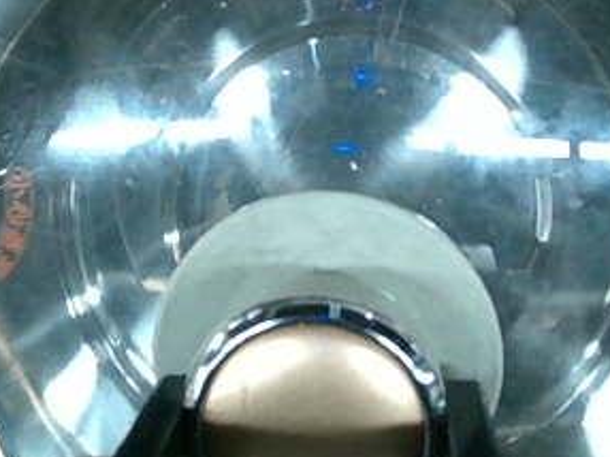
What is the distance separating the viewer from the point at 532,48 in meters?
0.198

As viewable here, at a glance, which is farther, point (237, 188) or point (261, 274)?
point (237, 188)

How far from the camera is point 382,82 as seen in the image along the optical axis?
20.8 centimetres

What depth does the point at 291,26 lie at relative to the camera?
20.6 cm

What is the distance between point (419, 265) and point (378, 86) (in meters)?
0.065

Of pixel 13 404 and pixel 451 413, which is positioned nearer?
pixel 451 413

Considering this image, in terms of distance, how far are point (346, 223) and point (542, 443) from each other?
3.77 inches

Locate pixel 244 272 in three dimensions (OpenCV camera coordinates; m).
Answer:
(-0.011, 0.008, 0.160)

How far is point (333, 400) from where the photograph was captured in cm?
14.1

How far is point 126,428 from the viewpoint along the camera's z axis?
229mm

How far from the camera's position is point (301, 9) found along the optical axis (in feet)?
0.668

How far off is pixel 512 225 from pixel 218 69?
0.280ft

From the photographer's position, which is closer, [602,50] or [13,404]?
[602,50]

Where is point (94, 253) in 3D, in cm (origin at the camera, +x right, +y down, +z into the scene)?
(-5.4, 0.6, 22.1)

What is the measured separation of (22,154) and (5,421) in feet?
0.228

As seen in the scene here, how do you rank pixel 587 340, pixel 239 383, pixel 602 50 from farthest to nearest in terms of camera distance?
pixel 587 340 > pixel 602 50 > pixel 239 383

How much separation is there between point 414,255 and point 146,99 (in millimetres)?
89

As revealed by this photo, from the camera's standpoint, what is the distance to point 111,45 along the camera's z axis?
205mm

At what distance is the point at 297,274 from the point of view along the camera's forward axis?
0.159m

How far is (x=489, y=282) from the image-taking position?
0.212m

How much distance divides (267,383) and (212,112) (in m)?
0.091

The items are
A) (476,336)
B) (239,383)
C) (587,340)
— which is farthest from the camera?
(587,340)

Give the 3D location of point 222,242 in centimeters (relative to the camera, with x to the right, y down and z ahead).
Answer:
(-1.5, 0.2, 16.0)
